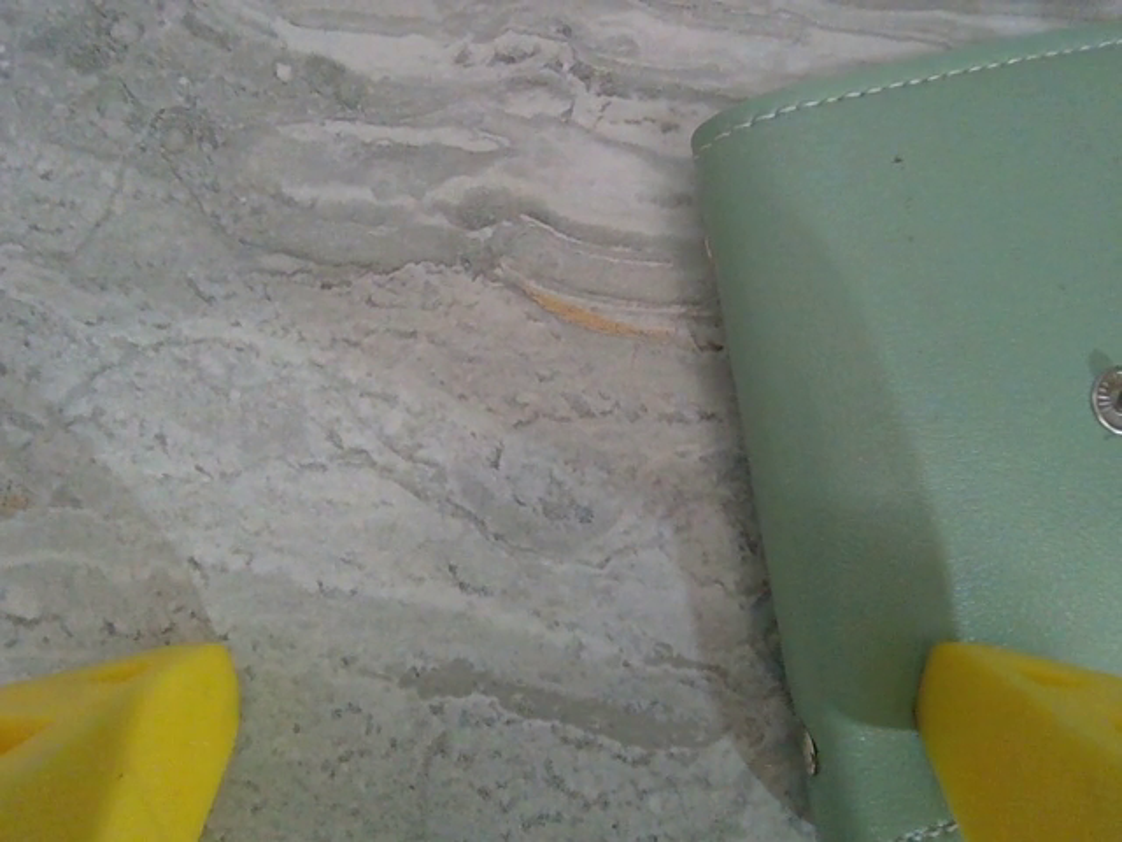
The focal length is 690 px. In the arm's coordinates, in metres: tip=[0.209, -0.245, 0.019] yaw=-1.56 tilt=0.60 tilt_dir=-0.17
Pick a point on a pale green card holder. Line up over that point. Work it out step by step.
Pale green card holder: at (914, 220)
Where the gripper would land: (574, 671)
Error right in the picture ≈ 0.047 m
Error up in the picture ≈ 0.062 m
Picture right, in the arm's axes = (cos(yaw), sin(yaw)) = (cos(-1.56), sin(-1.56)) = (0.011, -1.000)
Picture up, in the arm's axes = (-sin(yaw), cos(yaw)) = (1.000, 0.011)
Move = error right × picture right + error up × picture up = 0.047 × (0.011, -1.000) + 0.062 × (1.000, 0.011) = (0.063, -0.046) m
New position = tip + move = (0.209, -0.245) + (0.063, -0.046) = (0.272, -0.291) m
Length of the move = √(0.063² + (-0.046)²) = 0.078 m
Lined up to begin with (within 0.02 m)? 0.078 ≥ 0.02, so no
